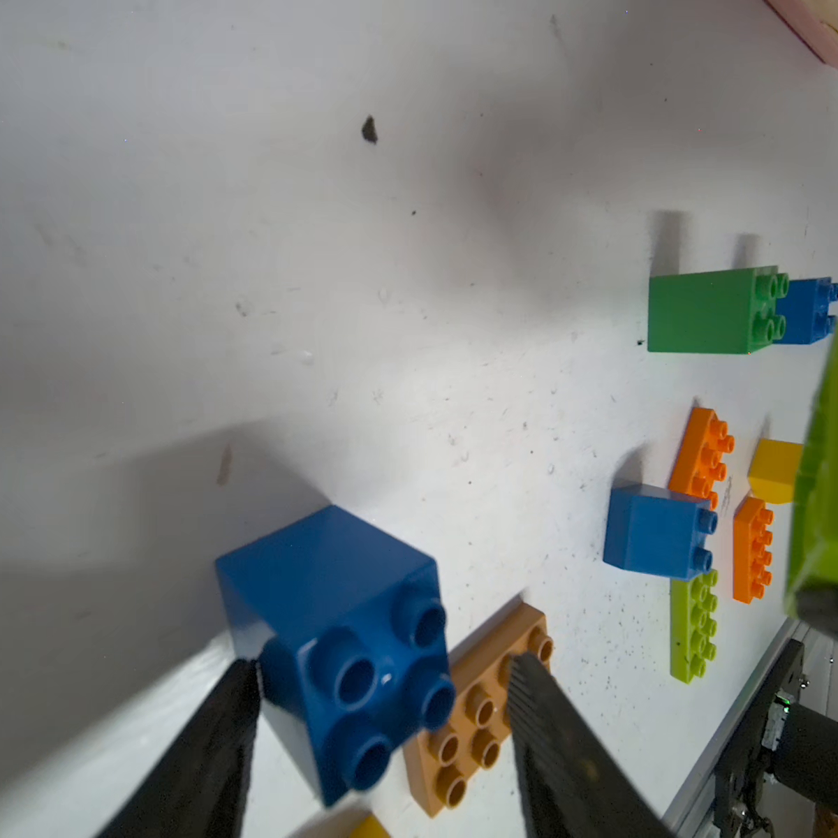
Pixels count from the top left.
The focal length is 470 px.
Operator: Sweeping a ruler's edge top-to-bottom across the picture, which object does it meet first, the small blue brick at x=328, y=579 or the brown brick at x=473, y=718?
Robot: the small blue brick
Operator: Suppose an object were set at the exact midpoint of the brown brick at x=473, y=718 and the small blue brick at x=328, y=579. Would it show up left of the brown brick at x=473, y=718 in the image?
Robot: yes
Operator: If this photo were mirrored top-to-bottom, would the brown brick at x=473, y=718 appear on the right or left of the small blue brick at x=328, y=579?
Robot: right
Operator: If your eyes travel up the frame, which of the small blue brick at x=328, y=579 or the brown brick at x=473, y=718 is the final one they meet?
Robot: the small blue brick
